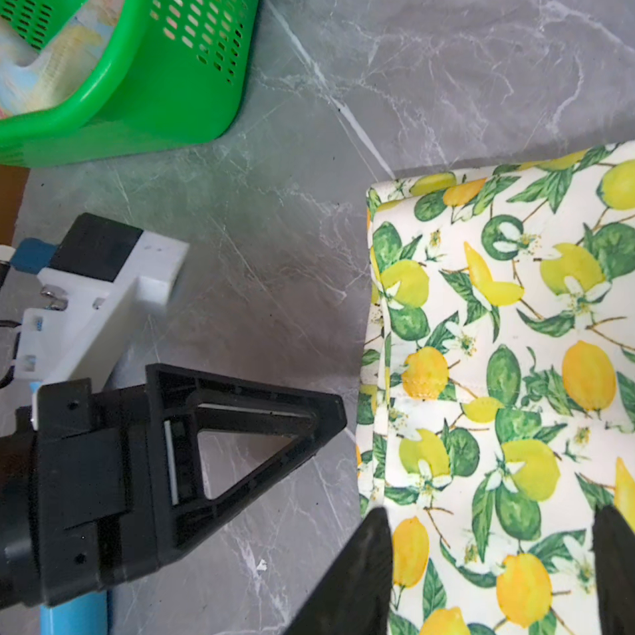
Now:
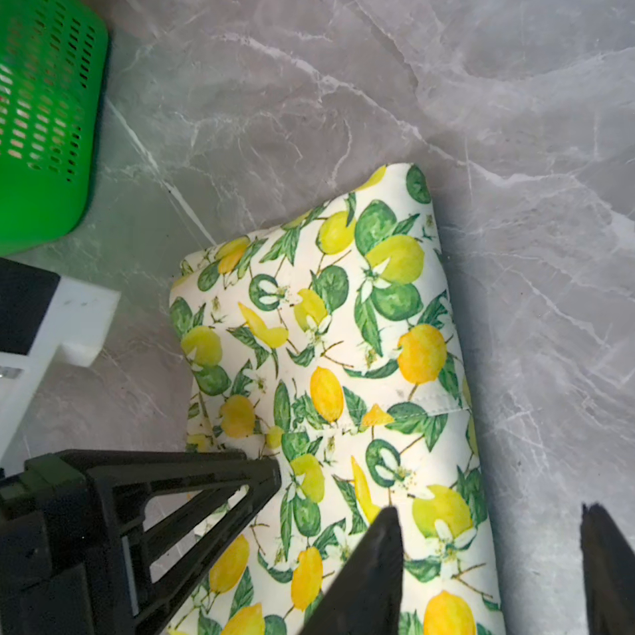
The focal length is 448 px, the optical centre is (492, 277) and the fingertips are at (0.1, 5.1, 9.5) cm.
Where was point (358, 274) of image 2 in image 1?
out of view
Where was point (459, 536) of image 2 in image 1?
out of view
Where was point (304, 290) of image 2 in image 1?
[567, 245]
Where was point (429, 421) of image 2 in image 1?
out of view
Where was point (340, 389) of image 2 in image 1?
[612, 374]
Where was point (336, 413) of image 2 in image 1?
[600, 402]
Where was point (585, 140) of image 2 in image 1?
out of view
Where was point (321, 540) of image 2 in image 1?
[543, 549]
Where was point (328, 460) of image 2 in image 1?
[572, 454]
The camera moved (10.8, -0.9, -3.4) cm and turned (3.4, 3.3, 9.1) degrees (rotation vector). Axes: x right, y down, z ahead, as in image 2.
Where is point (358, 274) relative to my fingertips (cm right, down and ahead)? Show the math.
In image 1: out of view, so can't triangulate
Depth ≈ 20.5 cm
Right of the camera = (x − centre x) × depth / focal length = (358 − 492) × 20.5 / 448 = -6.1 cm
Down from the camera = (y − centre y) × depth / focal length = (274 − 277) × 20.5 / 448 = -0.1 cm
From the fingertips = (right, down, depth) − fingertips = (-6.1, -0.1, 20.5) − (0.1, 5.1, 9.5) = (-6.2, -5.2, 11.0) cm
Would the fingertips close on that exact spot? no
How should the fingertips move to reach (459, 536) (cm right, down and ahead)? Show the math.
In image 1: out of view, so can't triangulate
Depth ≈ 18.0 cm
Right of the camera ≈ -1.3 cm
Down from the camera ≈ 9.7 cm
From the fingertips = (right, down, depth) − fingertips = (-1.3, 9.7, 18.0) − (0.1, 5.1, 9.5) = (-1.4, 4.6, 8.5) cm
Would the fingertips close on that exact spot? no
